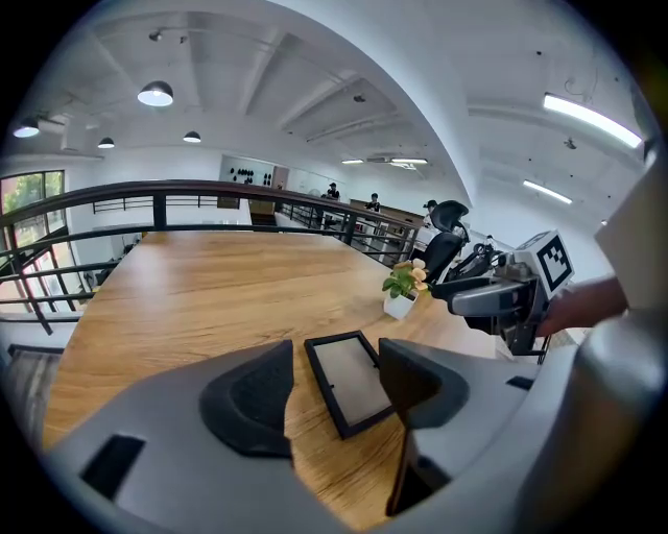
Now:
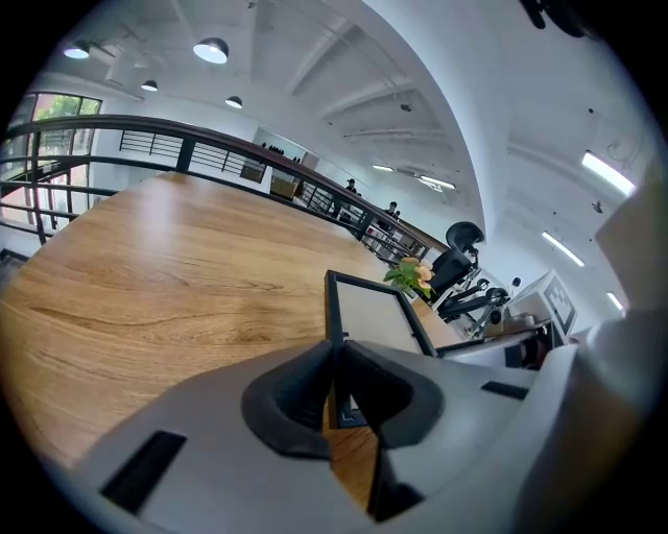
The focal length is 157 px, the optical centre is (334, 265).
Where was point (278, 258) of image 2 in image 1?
[279, 298]
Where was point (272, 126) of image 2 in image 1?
[236, 150]
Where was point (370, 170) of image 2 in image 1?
[341, 167]
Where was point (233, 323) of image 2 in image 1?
hidden
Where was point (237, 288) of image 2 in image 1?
[253, 345]
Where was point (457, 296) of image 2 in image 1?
[458, 266]
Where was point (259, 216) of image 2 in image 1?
[248, 256]
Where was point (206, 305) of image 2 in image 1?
hidden
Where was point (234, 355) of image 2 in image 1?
hidden
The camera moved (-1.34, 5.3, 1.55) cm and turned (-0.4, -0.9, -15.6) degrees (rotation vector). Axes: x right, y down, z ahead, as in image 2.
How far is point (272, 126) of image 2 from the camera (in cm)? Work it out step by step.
In image 1: (236, 150)
Lens distortion: too large to triangulate
Estimated depth ≈ 386.0 cm
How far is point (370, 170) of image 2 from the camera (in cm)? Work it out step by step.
In image 1: (341, 167)
Lens distortion: too large to triangulate
Estimated depth ≈ 533.6 cm
